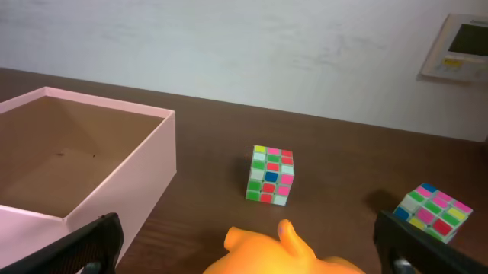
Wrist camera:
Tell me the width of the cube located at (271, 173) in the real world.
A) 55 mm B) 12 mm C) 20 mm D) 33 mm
A
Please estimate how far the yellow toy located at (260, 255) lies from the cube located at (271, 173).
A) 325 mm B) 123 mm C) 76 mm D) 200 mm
B
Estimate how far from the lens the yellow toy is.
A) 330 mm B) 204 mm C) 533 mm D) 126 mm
B
